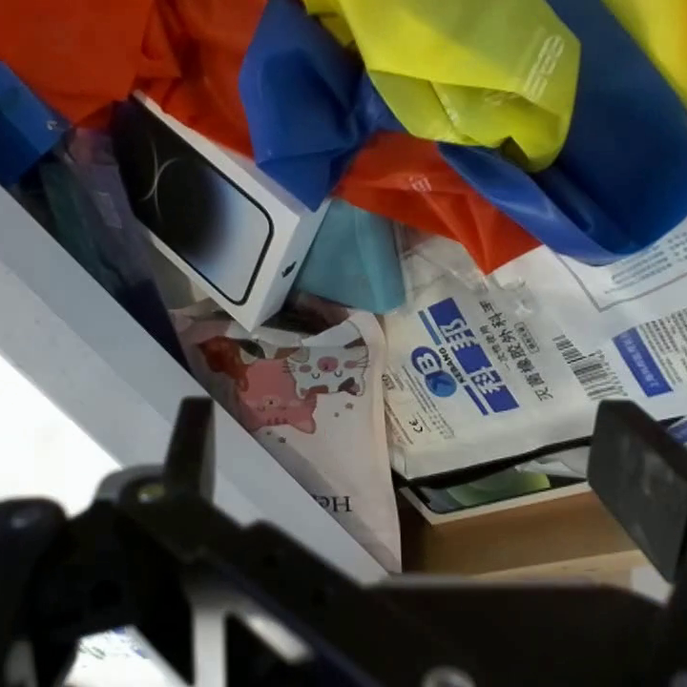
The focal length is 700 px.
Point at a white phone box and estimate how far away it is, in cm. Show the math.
Pixel: (216, 210)
Edge pixels: (119, 168), (300, 271)
Apparent size = sqrt((300 - 119)^2 + (271 - 168)^2) = 208 px
Physical size ≈ 12.7 cm
Distance = focal length * physical size / apparent size = 700 * 12.7 / 208 = 42.7 cm
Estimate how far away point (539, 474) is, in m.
0.436
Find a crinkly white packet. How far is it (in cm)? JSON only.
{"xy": [559, 372], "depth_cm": 38.7}
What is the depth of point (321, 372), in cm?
45.1
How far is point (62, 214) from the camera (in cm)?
42.7
